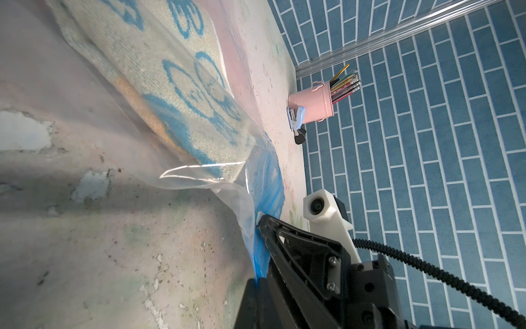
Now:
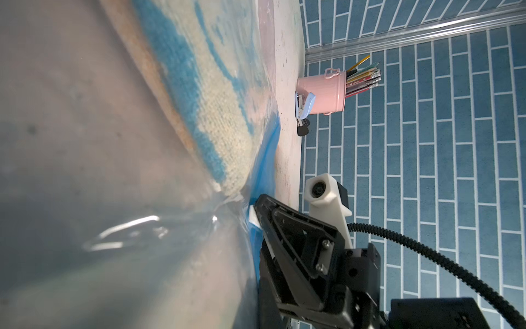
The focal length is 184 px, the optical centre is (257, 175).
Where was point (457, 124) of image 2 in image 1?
[452, 107]
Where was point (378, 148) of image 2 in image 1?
[377, 142]
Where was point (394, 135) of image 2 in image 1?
[391, 127]
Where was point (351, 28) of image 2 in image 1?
[333, 41]
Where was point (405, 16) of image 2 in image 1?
[380, 20]
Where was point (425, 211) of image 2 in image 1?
[435, 196]
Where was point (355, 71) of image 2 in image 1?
[337, 80]
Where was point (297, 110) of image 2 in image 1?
[291, 122]
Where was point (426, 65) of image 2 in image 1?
[411, 58]
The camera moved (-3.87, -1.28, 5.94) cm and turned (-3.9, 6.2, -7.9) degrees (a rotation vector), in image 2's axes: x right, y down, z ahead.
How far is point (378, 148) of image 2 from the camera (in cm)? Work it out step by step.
In image 1: (377, 142)
Lens distortion: small
Corrected for the turn = (377, 142) rotated by (3.9, -6.2, 7.9) degrees = (356, 146)
Shift in x = 356 - 378 = -22 px
Pixels from centre = 356 - 257 = 99 px
Depth = (focal length · move right - pixels from centre · move ahead) / shift = (184 · (-3.87) - 99 · 5.94) / (-22) = (-712.08 - 588.06) / (-22) = -1300.14 / (-22) = 59.1 cm
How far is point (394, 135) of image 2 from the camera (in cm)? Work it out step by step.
In image 1: (391, 127)
Lens distortion: small
Corrected for the turn = (391, 127) rotated by (3.9, -6.2, 7.9) degrees = (370, 134)
Shift in x = 370 - 394 = -24 px
Pixels from centre = 370 - 257 = 113 px
Depth = (focal length · move right - pixels from centre · move ahead) / shift = (184 · (-3.87) - 113 · 5.94) / (-24) = (-712.08 - 671.22) / (-24) = -1383.3 / (-24) = 57.6 cm
